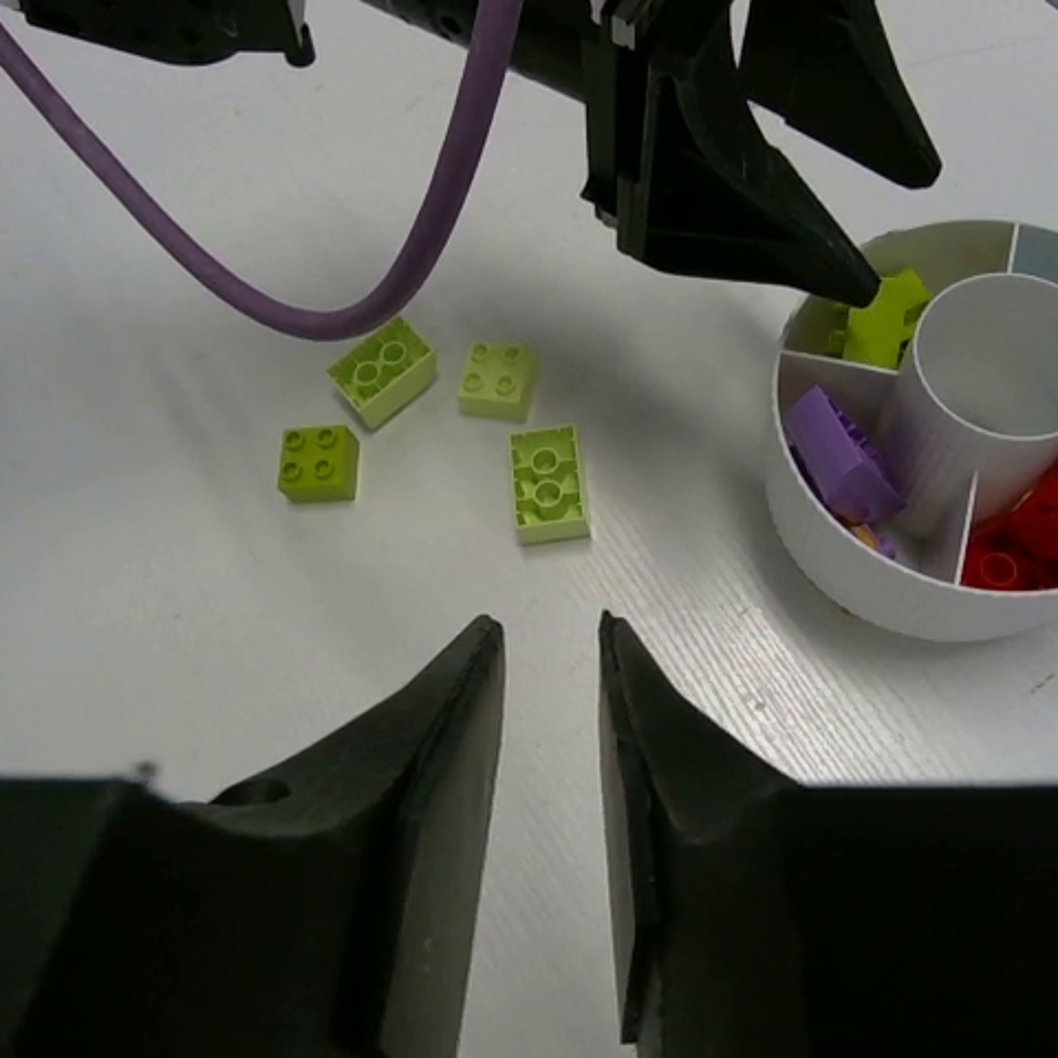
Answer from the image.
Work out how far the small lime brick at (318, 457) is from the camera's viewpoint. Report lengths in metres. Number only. 0.409
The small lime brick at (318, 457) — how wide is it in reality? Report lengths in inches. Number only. 1.4
